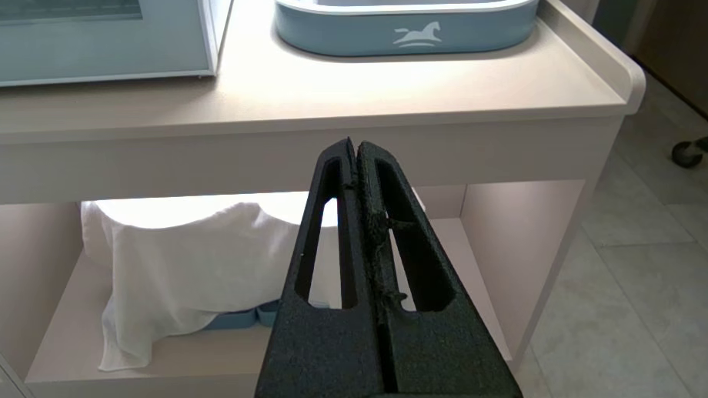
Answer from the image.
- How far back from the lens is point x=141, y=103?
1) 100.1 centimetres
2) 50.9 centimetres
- 2) 50.9 centimetres
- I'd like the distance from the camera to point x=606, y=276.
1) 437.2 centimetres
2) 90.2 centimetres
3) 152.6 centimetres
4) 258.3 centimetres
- 3) 152.6 centimetres
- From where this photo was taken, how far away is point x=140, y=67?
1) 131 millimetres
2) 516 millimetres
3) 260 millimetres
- 2) 516 millimetres
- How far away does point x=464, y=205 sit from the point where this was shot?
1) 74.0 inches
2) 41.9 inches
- 2) 41.9 inches
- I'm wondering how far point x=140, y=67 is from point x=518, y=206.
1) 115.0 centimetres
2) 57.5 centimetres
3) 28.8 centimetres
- 2) 57.5 centimetres
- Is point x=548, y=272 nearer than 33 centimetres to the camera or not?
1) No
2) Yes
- 1) No
